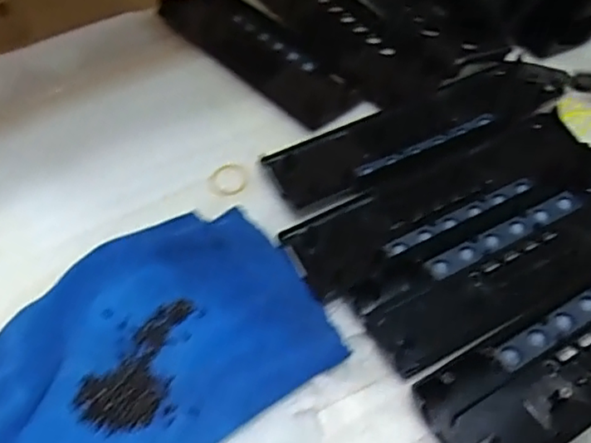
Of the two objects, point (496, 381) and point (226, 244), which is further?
point (226, 244)

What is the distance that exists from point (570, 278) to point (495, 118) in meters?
0.149

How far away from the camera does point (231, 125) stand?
53.3cm

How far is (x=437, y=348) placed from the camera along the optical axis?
0.382 meters

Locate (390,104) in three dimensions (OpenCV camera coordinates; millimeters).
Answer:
(79, -97, 516)

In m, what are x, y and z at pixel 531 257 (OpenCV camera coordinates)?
(0.158, 0.024, 0.417)

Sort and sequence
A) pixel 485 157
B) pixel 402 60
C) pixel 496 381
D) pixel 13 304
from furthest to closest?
pixel 402 60 → pixel 485 157 → pixel 13 304 → pixel 496 381

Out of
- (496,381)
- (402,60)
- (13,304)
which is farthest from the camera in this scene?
(402,60)

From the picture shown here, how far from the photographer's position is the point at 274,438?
353 millimetres

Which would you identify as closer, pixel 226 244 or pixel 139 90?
pixel 226 244

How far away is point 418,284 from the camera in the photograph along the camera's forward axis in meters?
0.405

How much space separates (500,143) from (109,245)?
0.992 feet

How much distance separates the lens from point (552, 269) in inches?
16.08

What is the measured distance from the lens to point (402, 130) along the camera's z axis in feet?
1.647

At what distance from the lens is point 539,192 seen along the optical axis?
17.49 inches

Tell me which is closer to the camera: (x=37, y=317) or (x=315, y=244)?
(x=37, y=317)

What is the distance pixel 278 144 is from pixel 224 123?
5.9 centimetres

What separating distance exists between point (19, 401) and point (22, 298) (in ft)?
0.269

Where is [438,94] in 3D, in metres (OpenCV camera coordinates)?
(0.118, -0.105, 0.514)

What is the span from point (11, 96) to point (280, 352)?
0.380m

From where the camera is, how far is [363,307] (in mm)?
398

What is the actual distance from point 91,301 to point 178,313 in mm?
59

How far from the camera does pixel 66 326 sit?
392 mm
